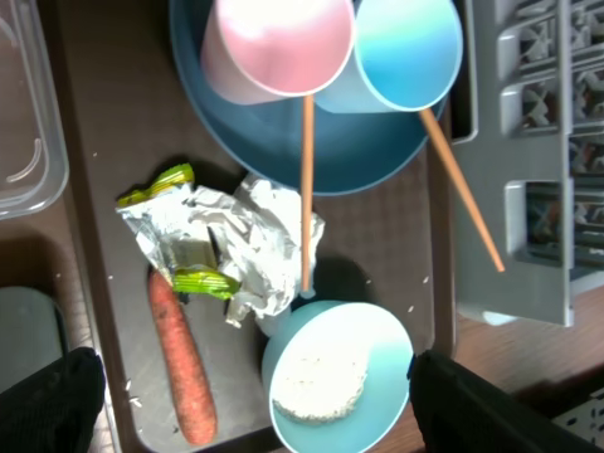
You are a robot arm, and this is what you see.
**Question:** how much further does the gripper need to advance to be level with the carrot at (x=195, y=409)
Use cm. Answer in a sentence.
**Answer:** The gripper's remaining advance to be level with the carrot at (x=195, y=409) is 12.3 centimeters.

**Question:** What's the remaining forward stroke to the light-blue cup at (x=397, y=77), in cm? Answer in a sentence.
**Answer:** Depth-wise, along the approach, the light-blue cup at (x=397, y=77) lies in front of the fingers by 21.4 centimeters.

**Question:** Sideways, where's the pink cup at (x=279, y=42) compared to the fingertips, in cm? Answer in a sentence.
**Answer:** The left-right offset of the pink cup at (x=279, y=42) with respect to the end effector is 1.4 centimeters to the right.

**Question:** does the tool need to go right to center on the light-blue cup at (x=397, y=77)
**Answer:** Yes.

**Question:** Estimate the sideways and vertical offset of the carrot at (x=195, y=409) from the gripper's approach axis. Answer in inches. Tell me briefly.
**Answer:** You'd move 1.6 inches to the left and 6.3 inches down.

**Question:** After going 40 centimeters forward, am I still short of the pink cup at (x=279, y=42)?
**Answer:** No.

